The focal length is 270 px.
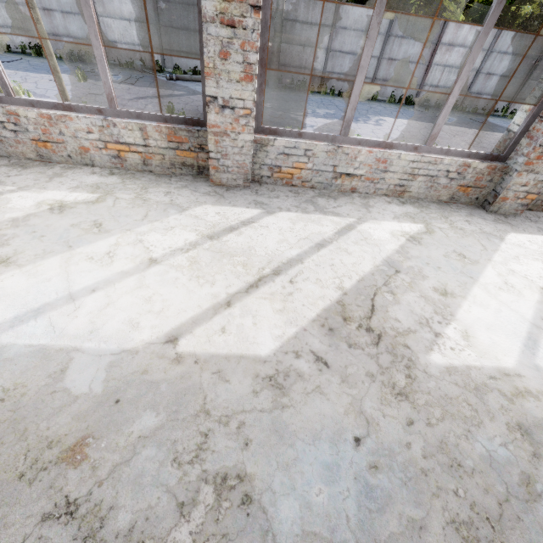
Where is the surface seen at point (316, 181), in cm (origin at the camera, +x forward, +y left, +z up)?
(428, -70, 142)

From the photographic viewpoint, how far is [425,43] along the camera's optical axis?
47.8ft

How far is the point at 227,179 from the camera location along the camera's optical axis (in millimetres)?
4035

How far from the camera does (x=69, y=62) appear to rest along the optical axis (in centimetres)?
1395

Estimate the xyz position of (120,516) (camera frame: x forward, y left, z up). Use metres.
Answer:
(1.45, 0.80, -1.31)

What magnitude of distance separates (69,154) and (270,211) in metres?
3.07

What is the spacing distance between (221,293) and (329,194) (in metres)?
2.62

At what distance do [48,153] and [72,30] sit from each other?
53.4ft

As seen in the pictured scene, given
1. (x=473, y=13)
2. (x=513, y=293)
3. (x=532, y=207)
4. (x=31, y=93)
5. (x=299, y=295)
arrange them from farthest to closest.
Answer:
(x=473, y=13), (x=31, y=93), (x=532, y=207), (x=513, y=293), (x=299, y=295)

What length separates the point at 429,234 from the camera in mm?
3793

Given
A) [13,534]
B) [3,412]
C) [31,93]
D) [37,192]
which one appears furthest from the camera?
[31,93]

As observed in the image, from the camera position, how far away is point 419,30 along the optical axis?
14.2m

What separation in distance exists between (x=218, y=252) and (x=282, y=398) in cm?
169

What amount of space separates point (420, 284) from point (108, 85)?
454 centimetres

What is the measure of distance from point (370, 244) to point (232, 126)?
2.35 metres

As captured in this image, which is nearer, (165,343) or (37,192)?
(165,343)

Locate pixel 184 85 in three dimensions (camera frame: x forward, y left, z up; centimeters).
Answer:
(1323, 424, 908)

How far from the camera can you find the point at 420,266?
3.26 metres

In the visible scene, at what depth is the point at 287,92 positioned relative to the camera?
14.7m

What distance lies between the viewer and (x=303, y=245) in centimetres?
329

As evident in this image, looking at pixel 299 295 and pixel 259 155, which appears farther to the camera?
pixel 259 155

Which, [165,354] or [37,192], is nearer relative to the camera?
[165,354]

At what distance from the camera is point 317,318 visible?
253cm
